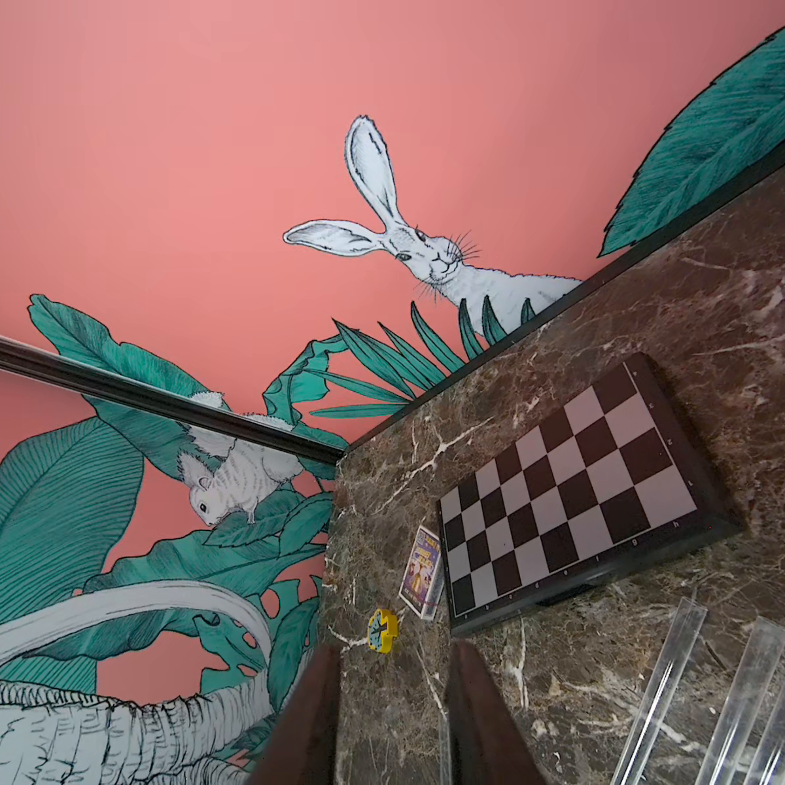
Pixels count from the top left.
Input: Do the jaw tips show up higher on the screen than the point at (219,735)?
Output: yes
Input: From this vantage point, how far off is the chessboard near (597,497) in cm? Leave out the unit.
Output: 35.9
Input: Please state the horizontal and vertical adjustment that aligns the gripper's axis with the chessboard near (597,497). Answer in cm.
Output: right: 16.5 and down: 13.6
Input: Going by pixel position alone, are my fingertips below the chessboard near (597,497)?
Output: yes
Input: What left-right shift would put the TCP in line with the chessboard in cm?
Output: right: 16.5
